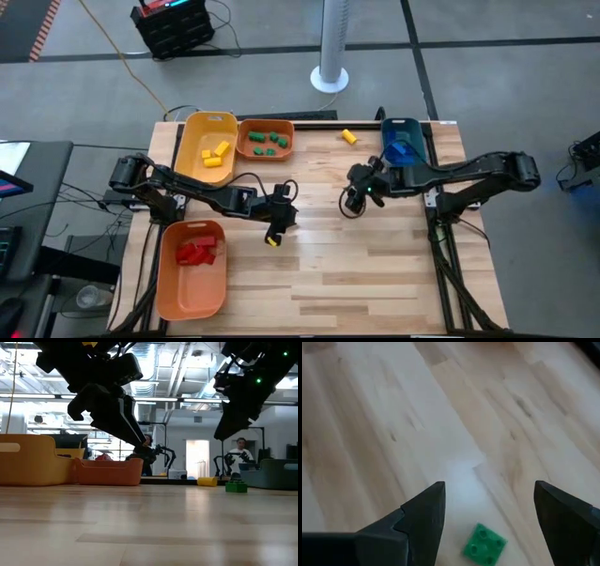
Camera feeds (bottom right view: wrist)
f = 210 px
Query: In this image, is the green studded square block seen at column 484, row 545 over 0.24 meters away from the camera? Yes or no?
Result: no
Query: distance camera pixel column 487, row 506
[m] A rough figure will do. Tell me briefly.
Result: 0.22 meters.
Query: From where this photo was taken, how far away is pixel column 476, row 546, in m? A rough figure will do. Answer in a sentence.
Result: I'd estimate 0.19 meters.
